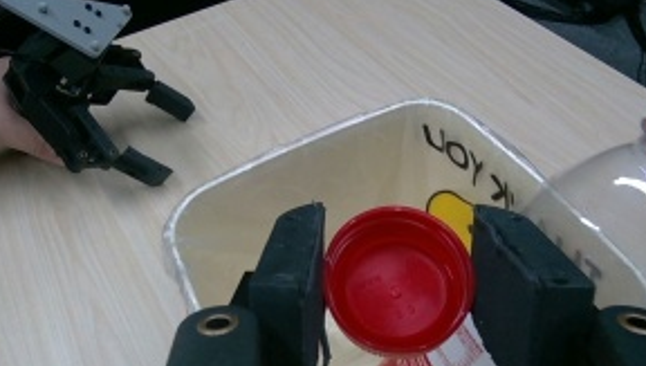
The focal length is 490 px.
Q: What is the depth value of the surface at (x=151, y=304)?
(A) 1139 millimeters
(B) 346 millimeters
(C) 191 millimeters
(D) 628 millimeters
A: (B) 346 millimeters
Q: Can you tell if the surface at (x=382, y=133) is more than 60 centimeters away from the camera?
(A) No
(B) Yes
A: (A) No
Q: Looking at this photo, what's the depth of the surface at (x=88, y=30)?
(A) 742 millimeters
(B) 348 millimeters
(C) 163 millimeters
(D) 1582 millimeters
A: (B) 348 millimeters
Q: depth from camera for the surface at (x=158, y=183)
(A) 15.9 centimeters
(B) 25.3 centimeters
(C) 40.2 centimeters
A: (C) 40.2 centimeters
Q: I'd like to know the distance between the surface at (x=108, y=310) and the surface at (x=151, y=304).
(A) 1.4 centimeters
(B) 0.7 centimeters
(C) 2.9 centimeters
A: (C) 2.9 centimeters
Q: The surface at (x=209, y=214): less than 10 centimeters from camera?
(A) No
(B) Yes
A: (A) No
